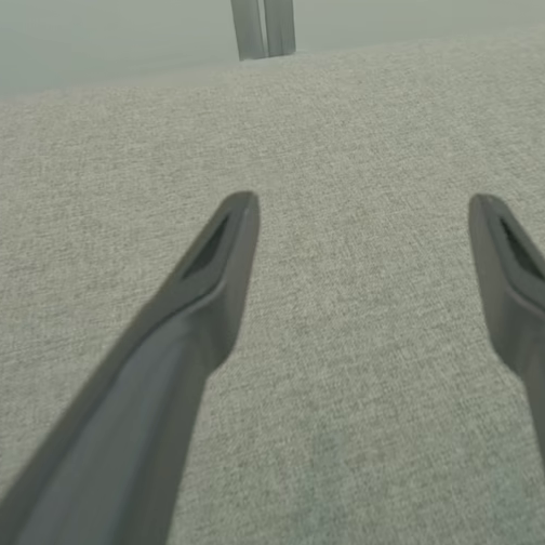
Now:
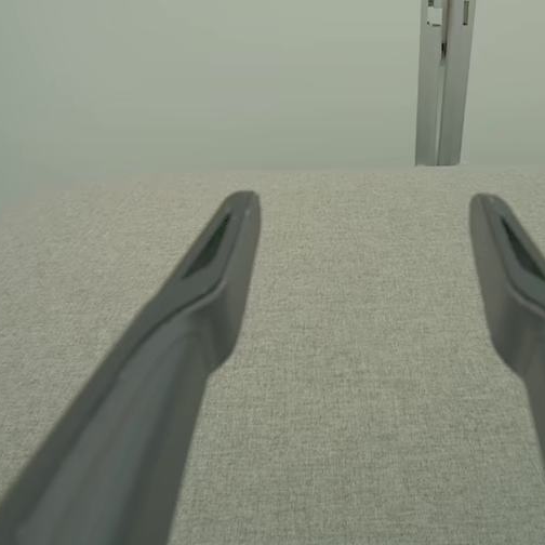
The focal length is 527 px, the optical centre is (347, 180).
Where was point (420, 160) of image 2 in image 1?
[245, 44]
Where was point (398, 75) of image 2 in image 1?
out of view
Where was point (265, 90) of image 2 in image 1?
out of view
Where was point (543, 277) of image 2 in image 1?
on the gripper
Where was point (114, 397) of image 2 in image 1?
on the gripper
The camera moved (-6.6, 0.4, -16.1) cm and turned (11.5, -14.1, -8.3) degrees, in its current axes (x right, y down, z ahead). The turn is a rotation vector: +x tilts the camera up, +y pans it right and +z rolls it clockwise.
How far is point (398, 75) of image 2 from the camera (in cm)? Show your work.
In image 1: out of view, so can't triangulate
Depth by eye ≈ 81.9 cm
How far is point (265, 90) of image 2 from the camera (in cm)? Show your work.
In image 1: out of view, so can't triangulate
Depth by eye ≈ 82.3 cm
